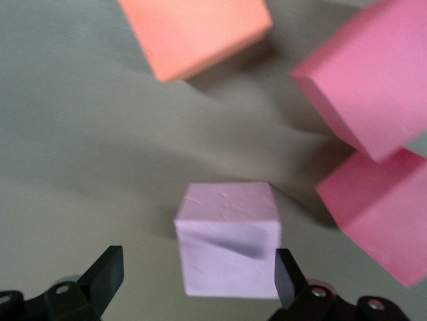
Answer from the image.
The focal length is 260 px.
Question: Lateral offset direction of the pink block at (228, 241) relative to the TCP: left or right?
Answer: right

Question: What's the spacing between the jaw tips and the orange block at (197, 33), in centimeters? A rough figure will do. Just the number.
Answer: 13

